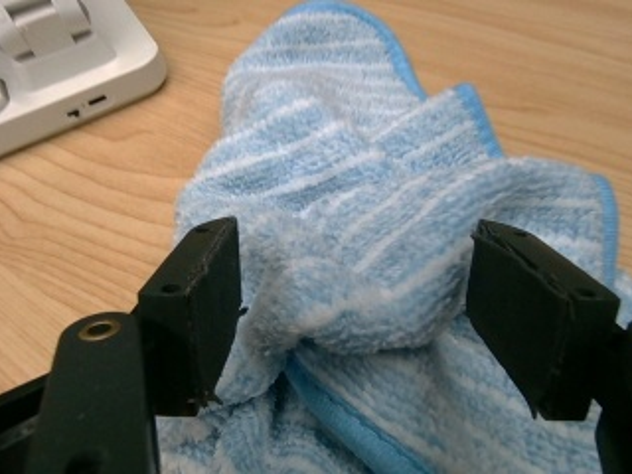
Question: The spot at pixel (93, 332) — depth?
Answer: approximately 6.8 centimeters

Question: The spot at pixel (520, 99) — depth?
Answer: approximately 20.2 centimeters

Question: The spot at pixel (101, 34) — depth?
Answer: approximately 22.6 centimeters

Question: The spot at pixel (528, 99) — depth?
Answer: approximately 20.2 centimeters

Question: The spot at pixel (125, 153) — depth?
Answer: approximately 20.1 centimeters

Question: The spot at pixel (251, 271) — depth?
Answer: approximately 10.9 centimeters

